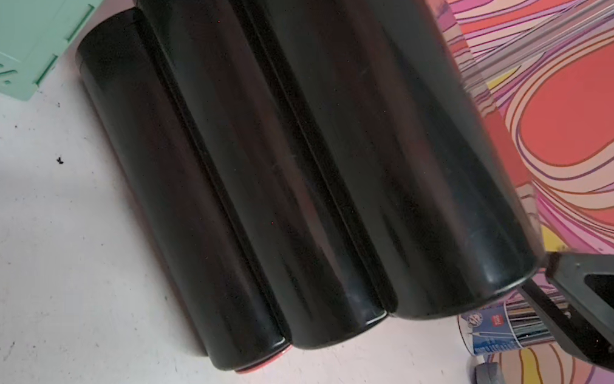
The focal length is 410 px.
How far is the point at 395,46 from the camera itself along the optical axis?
16.7cm

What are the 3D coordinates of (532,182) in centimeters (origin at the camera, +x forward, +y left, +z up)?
(79.3, -39.5, 1.4)

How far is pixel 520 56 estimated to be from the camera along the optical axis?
830mm

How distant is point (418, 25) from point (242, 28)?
0.076 m

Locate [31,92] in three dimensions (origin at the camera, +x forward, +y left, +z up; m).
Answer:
(0.199, 0.146, 0.049)

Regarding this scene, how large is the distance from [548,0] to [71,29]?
2.662 feet

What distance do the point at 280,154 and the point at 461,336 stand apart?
56.6 cm

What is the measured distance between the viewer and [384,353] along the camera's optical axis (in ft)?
1.419

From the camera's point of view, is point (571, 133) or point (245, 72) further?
point (571, 133)

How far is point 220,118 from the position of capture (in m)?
0.190

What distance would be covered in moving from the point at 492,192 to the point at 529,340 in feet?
1.781

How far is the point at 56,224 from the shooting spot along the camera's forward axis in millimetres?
195

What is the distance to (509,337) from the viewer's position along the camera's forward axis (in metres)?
0.627

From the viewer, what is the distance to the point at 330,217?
0.628 feet

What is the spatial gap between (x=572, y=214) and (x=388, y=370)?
0.501 meters

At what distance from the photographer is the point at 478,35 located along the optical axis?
789mm

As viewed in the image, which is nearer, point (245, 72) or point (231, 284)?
point (245, 72)

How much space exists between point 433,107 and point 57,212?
0.186 metres

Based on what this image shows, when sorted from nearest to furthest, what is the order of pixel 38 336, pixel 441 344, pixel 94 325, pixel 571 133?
1. pixel 38 336
2. pixel 94 325
3. pixel 441 344
4. pixel 571 133

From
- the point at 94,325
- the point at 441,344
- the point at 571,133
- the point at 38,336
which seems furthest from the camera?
the point at 571,133

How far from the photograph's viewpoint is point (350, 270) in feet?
0.629

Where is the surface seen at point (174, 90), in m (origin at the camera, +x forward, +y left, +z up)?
(0.205, 0.069, 0.049)
